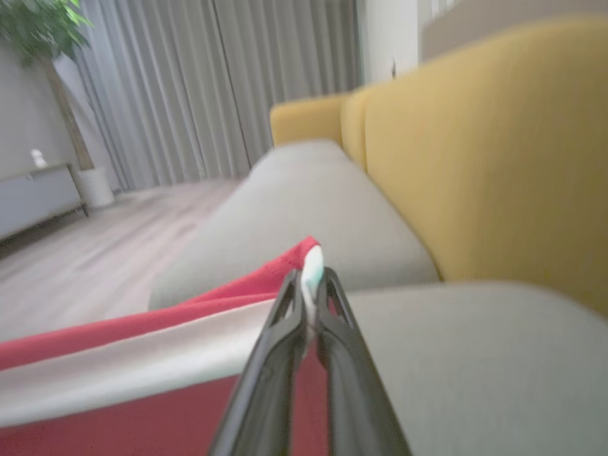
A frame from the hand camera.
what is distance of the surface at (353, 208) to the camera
Roughly 0.80 meters

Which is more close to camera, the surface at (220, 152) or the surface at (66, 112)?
The surface at (66, 112)

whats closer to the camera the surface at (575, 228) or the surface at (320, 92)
The surface at (575, 228)

